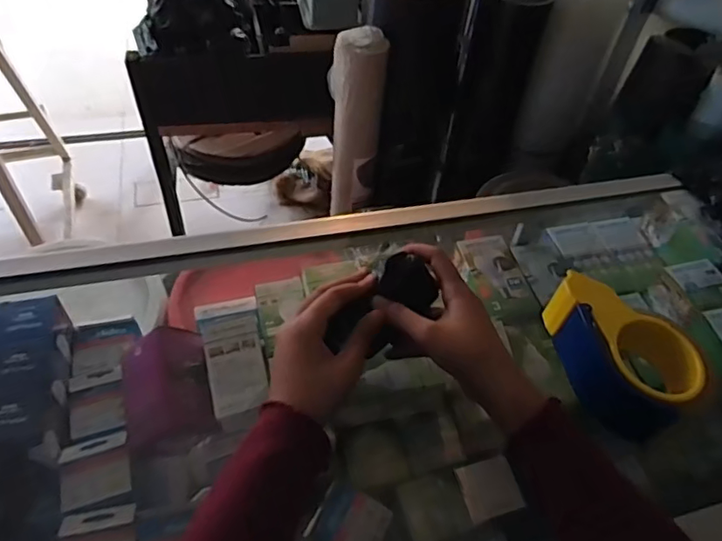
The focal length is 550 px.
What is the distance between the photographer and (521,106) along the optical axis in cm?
143.4

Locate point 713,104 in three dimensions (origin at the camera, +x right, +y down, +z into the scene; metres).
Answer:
(0.698, -0.329, 1.041)

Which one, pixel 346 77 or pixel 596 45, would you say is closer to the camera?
pixel 346 77

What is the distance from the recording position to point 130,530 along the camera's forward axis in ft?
1.68

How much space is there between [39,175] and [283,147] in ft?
3.04

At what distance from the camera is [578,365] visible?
478 millimetres

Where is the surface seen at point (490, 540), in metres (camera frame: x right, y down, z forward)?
(0.196, 0.405, 0.836)

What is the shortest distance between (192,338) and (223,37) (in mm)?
1155

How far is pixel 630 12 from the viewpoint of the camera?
170.0 cm

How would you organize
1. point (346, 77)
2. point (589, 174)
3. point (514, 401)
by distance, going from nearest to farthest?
1. point (514, 401)
2. point (589, 174)
3. point (346, 77)

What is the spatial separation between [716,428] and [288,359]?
20.01 inches

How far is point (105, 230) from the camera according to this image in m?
2.31

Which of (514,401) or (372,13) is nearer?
(514,401)

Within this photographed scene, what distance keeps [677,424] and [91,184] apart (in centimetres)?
231.8

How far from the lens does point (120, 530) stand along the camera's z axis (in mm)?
510

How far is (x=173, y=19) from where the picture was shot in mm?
1438

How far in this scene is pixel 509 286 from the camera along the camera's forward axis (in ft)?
2.12

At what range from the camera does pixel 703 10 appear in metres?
1.50

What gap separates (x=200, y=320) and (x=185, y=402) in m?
0.11

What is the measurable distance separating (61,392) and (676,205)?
2.411 ft

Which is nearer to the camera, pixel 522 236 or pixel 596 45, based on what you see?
pixel 522 236

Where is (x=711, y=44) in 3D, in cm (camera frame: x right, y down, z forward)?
(87.3, -56.1, 130.2)

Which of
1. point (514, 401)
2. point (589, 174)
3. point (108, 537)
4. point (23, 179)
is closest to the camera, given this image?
point (514, 401)
